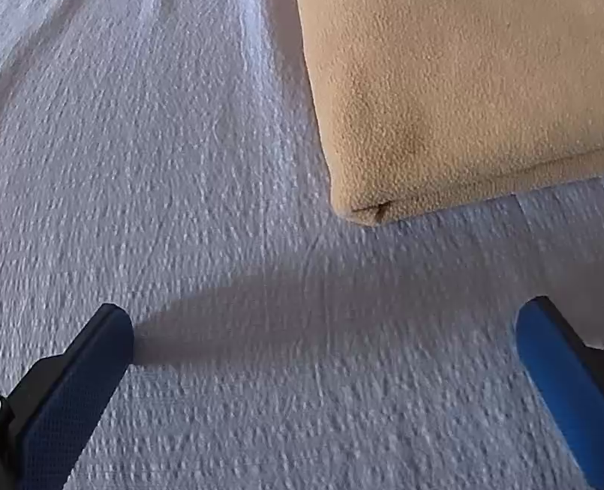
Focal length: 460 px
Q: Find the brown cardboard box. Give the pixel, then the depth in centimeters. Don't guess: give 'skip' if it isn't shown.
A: skip
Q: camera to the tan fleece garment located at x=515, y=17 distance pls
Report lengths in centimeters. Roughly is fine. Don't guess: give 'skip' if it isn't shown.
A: 12 cm
